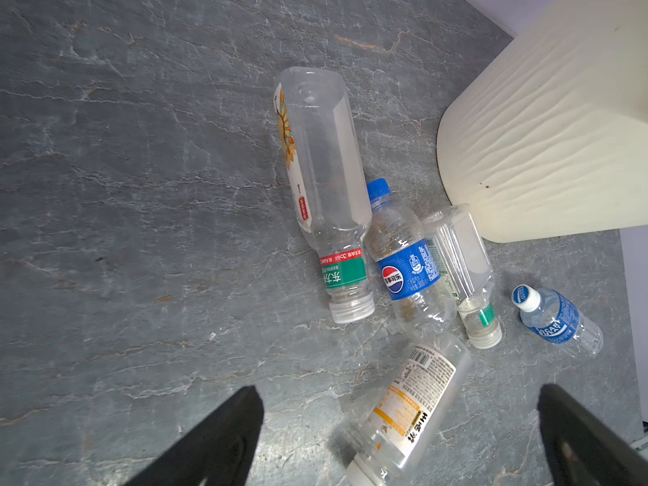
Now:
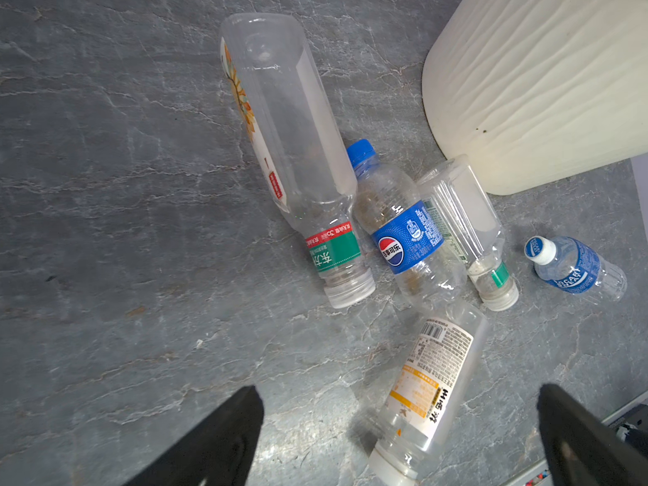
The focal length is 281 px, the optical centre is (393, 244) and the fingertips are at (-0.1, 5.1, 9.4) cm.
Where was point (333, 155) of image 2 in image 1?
[354, 188]
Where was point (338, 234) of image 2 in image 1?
[350, 258]
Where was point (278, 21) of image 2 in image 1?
[326, 75]
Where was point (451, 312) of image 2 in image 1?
[439, 343]
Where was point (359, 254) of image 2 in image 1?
[365, 278]
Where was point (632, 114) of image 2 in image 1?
[610, 197]
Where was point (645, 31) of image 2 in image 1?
[623, 137]
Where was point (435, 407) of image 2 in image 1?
[413, 428]
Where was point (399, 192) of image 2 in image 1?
[407, 229]
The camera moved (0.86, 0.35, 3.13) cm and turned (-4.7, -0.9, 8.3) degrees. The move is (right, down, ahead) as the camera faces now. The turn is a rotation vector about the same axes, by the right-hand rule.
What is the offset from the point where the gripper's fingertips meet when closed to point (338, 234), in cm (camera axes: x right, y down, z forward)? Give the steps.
Match in image 1: (350, 258)
Lens distortion: small
With the camera's turn undone = (350, 258) rotated by (4.7, 0.9, -8.3) degrees = (355, 241)
Shift in x = 355 - 338 = 17 px
Pixels from centre = 355 - 393 = -38 px
Depth = (focal length * move right - pixels from centre * move ahead) / shift = (281 * 0.86 - (-38) * 3.13) / 17 = (241.66 - (-118.94)) / 17 = 360.6 / 17 = 21.2 cm
Right of the camera = (x - centre x) * depth / focal length = (338 - 393) * 21.2 / 281 = -4.1 cm
Down from the camera = (y - centre y) * depth / focal length = (234 - 244) * 21.2 / 281 = -0.8 cm
From the fingertips = (right, down, depth) - fingertips = (-4.1, -0.8, 21.2) - (-0.1, 5.1, 9.4) = (-4.0, -5.9, 11.8) cm
Between the fingers? no
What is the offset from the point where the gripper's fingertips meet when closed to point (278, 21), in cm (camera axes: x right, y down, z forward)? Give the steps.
Match in image 1: (326, 75)
Lens distortion: small
With the camera's turn undone = (326, 75) rotated by (4.7, 0.9, -8.3) degrees = (301, 55)
Shift in y = 55 - 21 = 34 px
Pixels from centre = 55 - 244 = -189 px
Depth = (focal length * move down - pixels from centre * move ahead) / shift = (281 * 0.35 - (-189) * 3.13) / 34 = (98.35 - (-591.57)) / 34 = 689.92 / 34 = 20.3 cm
Right of the camera ~ -8.4 cm
Down from the camera ~ -15.1 cm
From the fingertips = (right, down, depth) - fingertips = (-8.4, -15.1, 20.3) - (-0.1, 5.1, 9.4) = (-8.3, -20.2, 10.9) cm
Between the fingers? no
